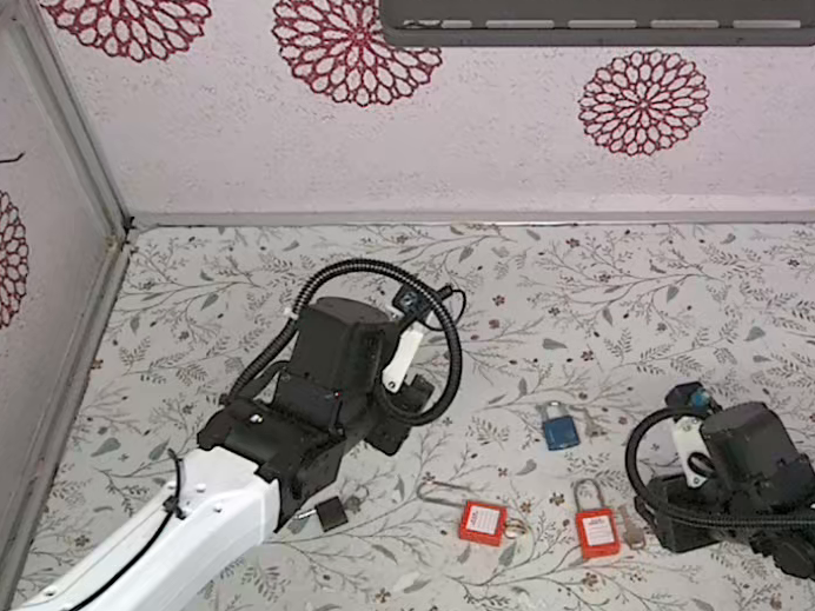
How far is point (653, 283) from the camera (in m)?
1.171
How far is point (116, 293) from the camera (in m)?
1.172
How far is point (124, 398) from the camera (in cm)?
104.9
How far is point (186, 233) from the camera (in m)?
1.234
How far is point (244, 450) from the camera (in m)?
0.574
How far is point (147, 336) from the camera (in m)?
1.111
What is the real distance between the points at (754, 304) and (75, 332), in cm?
90.2
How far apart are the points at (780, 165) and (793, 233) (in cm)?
9.7
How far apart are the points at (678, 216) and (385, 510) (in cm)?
60.6
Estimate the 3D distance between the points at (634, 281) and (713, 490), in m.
0.439
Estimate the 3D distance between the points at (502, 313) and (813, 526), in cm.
56.7
